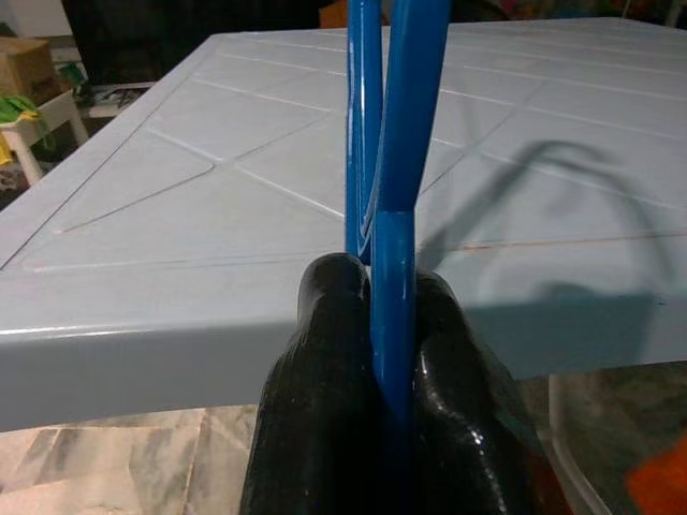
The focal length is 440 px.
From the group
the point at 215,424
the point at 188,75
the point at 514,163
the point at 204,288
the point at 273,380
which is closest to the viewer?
the point at 273,380

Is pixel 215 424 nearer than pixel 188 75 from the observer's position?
No

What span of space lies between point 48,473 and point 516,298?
1.064 m

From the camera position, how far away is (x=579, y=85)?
0.390 metres

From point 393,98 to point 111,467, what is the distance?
1.052 metres

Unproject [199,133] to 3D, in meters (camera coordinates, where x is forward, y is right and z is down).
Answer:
(0.300, -0.103, -0.086)

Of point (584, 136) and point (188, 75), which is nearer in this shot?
point (584, 136)

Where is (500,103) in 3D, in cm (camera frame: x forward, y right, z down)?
(34.1, 12.1, -12.1)

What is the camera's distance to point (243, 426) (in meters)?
0.946

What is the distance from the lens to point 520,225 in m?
0.188

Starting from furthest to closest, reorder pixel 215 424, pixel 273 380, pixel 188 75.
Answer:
pixel 215 424, pixel 188 75, pixel 273 380

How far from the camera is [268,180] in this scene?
234mm

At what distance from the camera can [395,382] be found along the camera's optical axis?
6.3 cm

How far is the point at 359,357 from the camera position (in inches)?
2.49

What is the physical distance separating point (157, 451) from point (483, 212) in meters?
0.943

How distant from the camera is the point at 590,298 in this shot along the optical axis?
0.149m

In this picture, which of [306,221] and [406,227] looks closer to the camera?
[406,227]

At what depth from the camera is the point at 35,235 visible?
0.636ft

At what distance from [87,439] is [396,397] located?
109.9 cm

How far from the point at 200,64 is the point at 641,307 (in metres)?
0.506

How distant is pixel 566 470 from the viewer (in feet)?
2.705

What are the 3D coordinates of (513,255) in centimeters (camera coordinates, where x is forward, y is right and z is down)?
(16.9, 6.5, 0.0)

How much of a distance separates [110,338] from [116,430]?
0.977m
